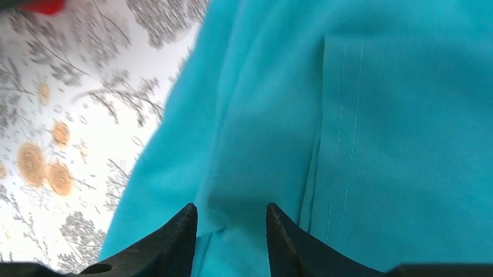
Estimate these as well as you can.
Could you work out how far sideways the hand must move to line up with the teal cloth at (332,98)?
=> 44 millimetres right or so.
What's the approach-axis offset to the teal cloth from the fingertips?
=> The teal cloth: 32 millimetres.
